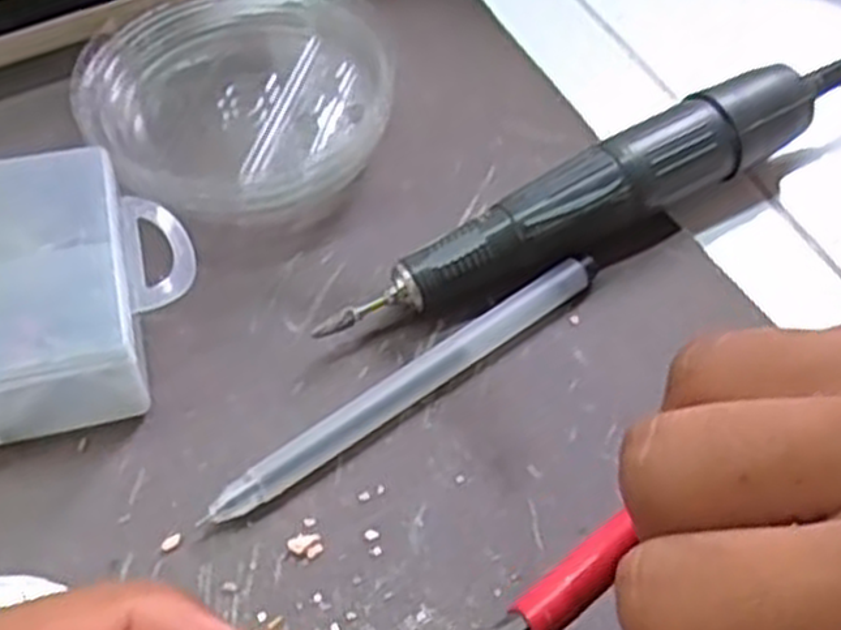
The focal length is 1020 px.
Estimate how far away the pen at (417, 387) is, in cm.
27.4
